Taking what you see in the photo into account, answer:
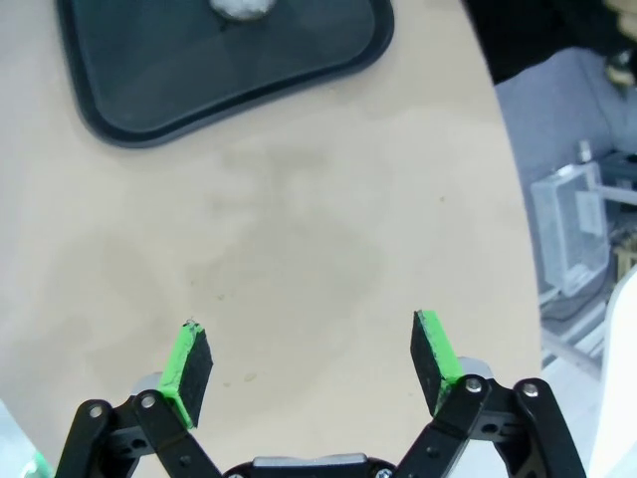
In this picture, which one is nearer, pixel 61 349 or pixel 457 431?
pixel 457 431

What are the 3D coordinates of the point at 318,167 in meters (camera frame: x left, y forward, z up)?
(0.001, 0.285, 0.063)

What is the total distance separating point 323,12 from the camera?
257 mm

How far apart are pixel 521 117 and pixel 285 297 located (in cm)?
132.9

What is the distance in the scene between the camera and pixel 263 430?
12.59 inches

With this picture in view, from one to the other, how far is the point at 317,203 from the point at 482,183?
162 mm

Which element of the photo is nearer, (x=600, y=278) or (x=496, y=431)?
(x=496, y=431)

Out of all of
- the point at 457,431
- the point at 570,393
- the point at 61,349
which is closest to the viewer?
the point at 457,431

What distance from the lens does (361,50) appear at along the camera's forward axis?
0.268 m

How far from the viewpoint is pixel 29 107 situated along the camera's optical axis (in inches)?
8.70

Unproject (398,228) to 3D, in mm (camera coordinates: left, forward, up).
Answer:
(-69, 308, 15)

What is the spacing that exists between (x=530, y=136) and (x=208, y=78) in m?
1.367

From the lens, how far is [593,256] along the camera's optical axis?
1259 mm

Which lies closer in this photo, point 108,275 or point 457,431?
point 457,431

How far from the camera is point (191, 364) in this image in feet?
0.368

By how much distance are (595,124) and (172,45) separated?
180.0cm

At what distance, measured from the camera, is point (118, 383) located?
0.926 feet

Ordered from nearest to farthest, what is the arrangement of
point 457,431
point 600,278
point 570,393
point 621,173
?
point 457,431 → point 621,173 → point 570,393 → point 600,278

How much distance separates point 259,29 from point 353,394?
0.340 metres

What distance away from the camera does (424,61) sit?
0.285m

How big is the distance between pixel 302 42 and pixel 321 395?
1.031 feet

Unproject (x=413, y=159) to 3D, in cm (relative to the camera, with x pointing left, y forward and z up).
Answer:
(-8.2, 29.9, 7.5)

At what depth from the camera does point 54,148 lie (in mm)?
235
